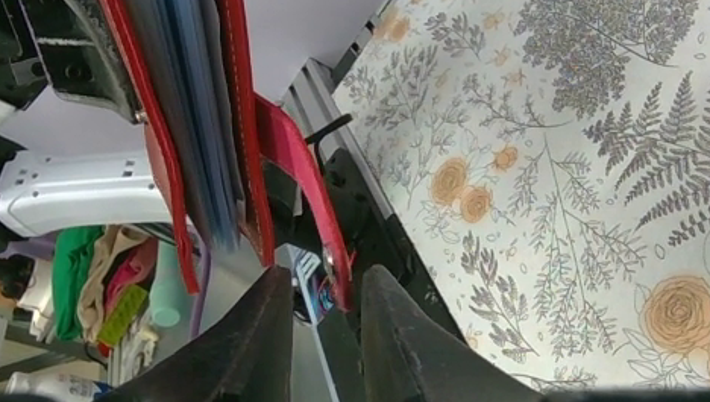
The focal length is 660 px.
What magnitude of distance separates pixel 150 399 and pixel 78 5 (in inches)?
7.26

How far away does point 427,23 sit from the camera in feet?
2.059

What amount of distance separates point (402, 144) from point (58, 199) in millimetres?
295

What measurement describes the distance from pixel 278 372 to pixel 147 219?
0.479 meters

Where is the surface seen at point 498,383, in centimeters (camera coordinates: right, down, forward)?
(1.7, 2.2, 8.0)

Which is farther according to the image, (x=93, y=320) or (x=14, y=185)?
(x=93, y=320)

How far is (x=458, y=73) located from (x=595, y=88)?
0.483ft

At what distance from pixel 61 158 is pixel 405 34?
344mm

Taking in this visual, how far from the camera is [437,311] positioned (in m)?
0.470

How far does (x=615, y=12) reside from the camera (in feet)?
1.440

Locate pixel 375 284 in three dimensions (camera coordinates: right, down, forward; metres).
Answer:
(0.004, 0.016, 0.124)

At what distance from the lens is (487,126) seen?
0.501m

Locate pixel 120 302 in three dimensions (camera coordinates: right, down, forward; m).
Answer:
(-0.354, 0.153, 0.977)

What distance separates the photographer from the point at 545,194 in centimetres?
42.9

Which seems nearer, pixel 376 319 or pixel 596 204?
pixel 376 319

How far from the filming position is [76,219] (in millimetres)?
551

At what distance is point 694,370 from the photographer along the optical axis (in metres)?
0.316

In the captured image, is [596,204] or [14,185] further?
[14,185]

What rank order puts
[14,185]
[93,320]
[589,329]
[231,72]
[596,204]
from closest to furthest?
[231,72] → [589,329] → [596,204] → [14,185] → [93,320]

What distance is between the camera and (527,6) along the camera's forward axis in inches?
20.32

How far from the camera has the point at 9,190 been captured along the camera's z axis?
535mm

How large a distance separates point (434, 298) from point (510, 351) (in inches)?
3.34

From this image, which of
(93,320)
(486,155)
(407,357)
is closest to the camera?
(407,357)
